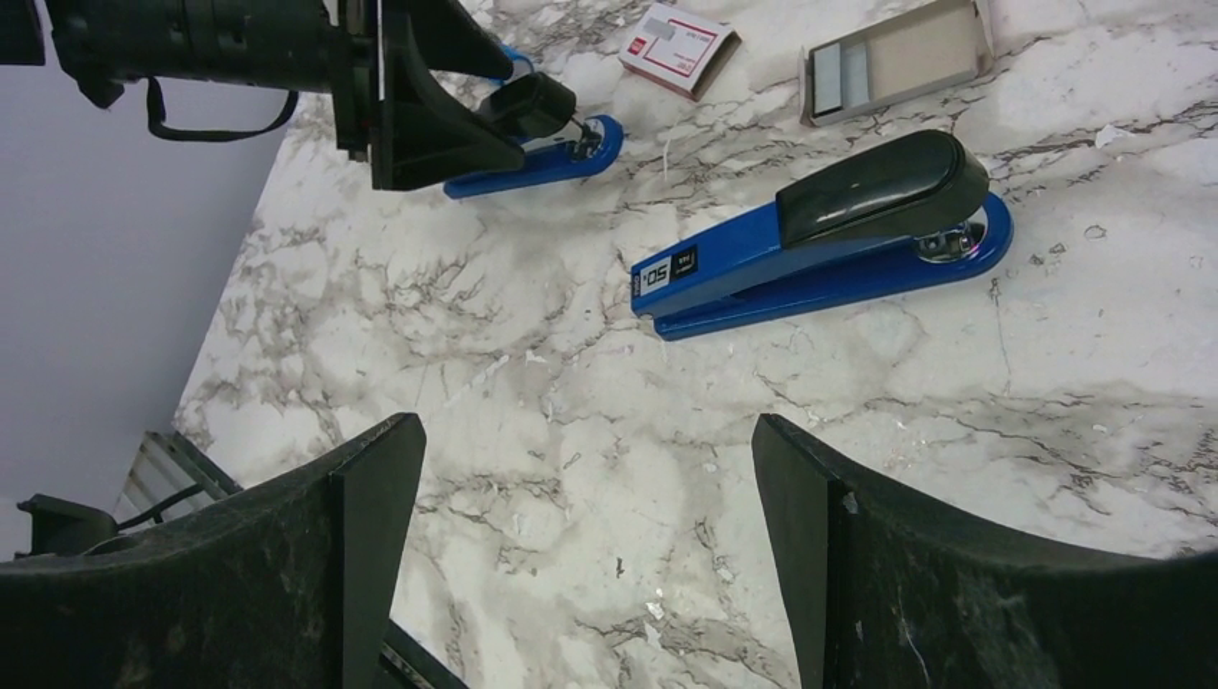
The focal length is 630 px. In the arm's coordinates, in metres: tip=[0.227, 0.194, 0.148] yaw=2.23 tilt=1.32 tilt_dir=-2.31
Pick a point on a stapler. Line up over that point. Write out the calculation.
Stapler: pixel (889, 226)
Spot straight below the gripper: (796, 498)
Offset right in the picture ~ 0.062 m
Offset up in the picture ~ 0.078 m
Picture right, in the arm's axes = (cos(yaw), sin(yaw)) = (cos(2.23), sin(2.23)) = (-0.612, 0.790)
Picture up, in the arm's axes = (-sin(yaw), cos(yaw)) = (-0.790, -0.612)
Move = offset right * picture right + offset up * picture up = 0.062 * (-0.612, 0.790) + 0.078 * (-0.790, -0.612) = (-0.100, 0.001) m
Goal = tip + move = (0.227, 0.194) + (-0.100, 0.001) = (0.127, 0.195) m
Length of the move = sqrt((-0.100)**2 + 0.001**2) = 0.100 m
Lined up already (within 0.02 m)? 0.100 >= 0.02, so no
